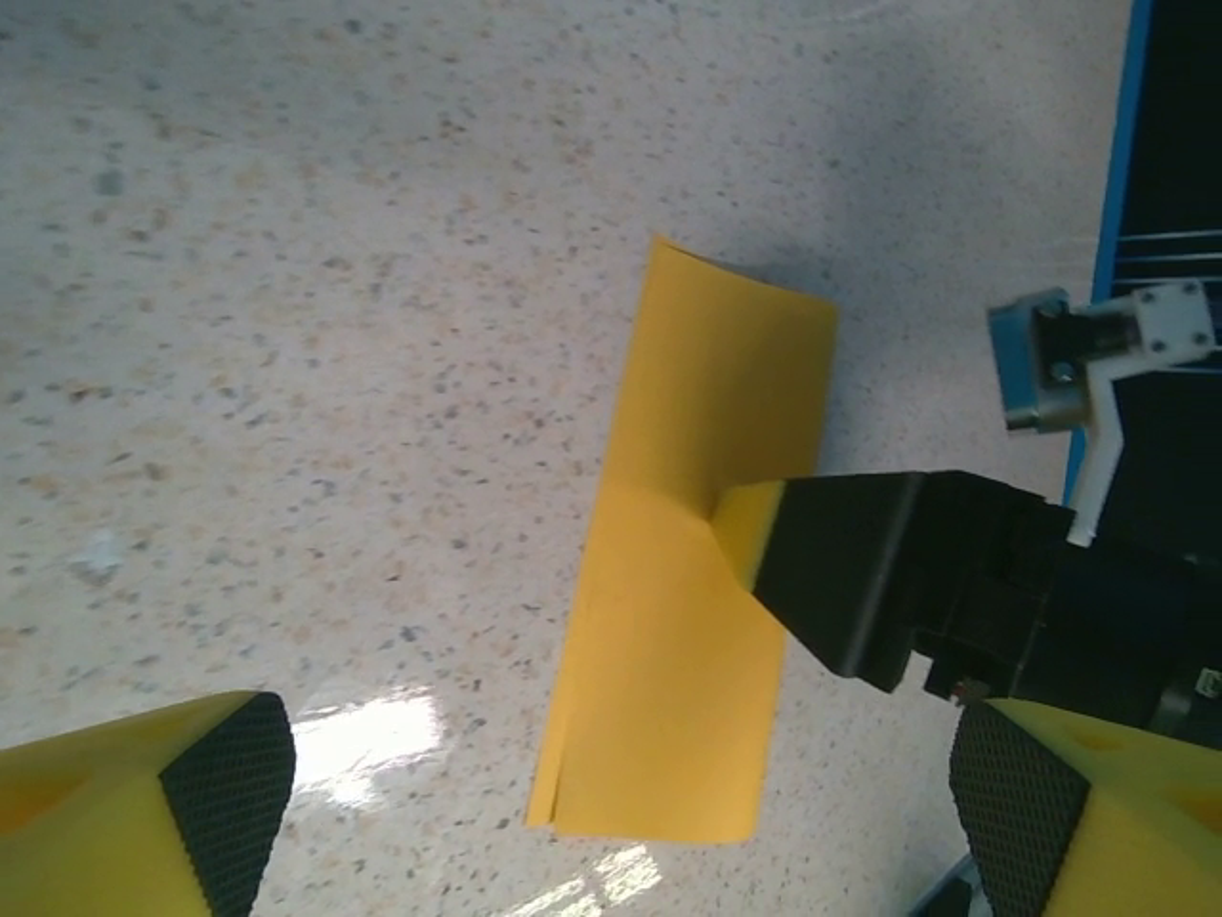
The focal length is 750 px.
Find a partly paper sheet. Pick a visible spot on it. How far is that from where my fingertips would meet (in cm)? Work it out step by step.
Where the fingertips would meet: at (621, 730), depth ~ 9.3 cm
Partly paper sheet: at (663, 698), depth ~ 26.7 cm
Forward = object depth - fingertip depth = 26.7 - 9.3 = 17.4 cm
Right of the fingertips ~ 1.8 cm
Down from the fingertips ~ 5.2 cm
Straight-line distance = sqrt(forward**2 + right**2 + down**2) = sqrt(17.4**2 + 1.8**2 + 5.2**2) = 18.2 cm
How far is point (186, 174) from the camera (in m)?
0.14
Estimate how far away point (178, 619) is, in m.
0.15
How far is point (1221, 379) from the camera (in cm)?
56.7
